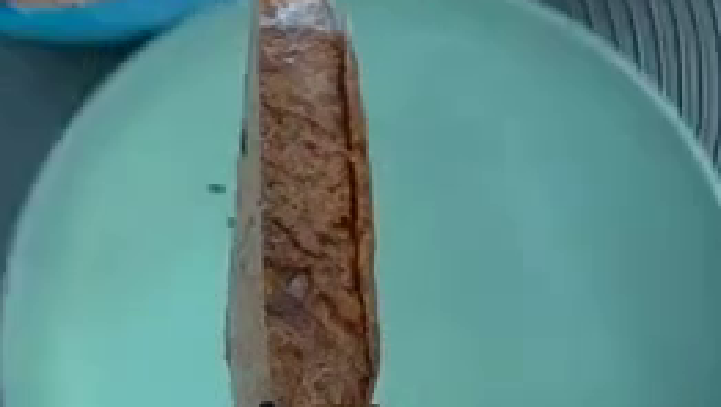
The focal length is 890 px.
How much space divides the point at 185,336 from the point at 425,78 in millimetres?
108

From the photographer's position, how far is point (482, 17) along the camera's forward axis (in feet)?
0.84

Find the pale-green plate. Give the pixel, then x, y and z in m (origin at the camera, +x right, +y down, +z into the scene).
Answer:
[562, 334], at (0.057, 0.038, 0.261)

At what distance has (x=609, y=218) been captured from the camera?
26.0cm

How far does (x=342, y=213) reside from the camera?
11.4 centimetres

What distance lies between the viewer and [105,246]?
0.28 metres

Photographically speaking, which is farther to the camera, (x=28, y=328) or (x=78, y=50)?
(x=78, y=50)

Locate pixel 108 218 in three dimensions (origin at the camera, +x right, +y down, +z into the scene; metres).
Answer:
(-0.079, 0.005, 0.276)

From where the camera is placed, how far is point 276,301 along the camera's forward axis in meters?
0.11

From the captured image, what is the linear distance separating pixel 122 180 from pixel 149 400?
7.0cm

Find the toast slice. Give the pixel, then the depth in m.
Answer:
[304, 306], 0.109 m

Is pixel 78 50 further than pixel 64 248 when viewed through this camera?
Yes

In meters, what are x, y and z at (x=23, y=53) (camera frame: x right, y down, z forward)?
(-0.119, -0.053, 0.313)

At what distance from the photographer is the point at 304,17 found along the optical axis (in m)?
0.13

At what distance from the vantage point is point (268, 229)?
0.11 metres

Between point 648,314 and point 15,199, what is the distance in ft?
0.68

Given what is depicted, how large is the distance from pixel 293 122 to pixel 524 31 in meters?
0.15

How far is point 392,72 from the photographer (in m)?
0.28
